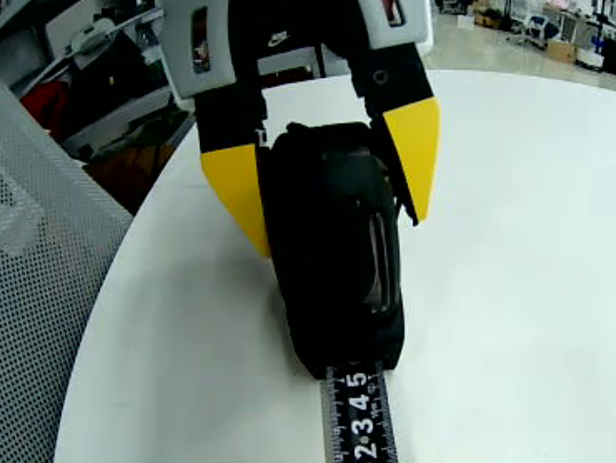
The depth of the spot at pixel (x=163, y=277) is 22cm.
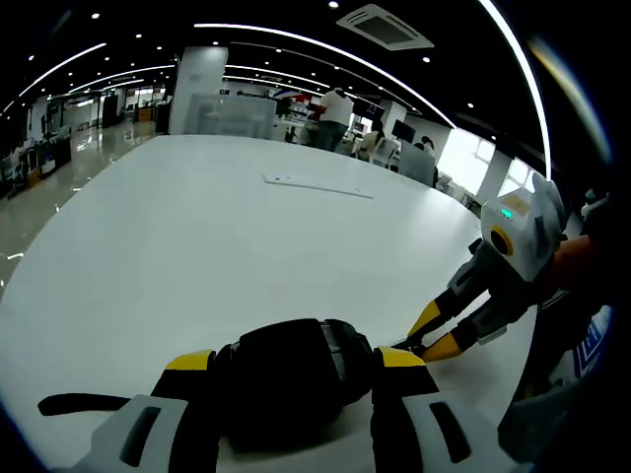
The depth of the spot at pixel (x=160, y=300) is 16cm.
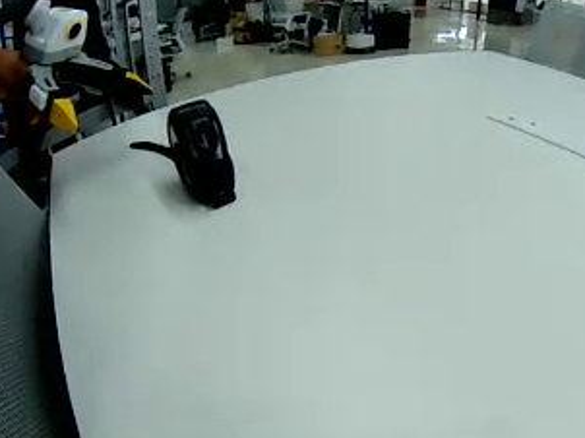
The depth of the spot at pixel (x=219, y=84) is 368cm.
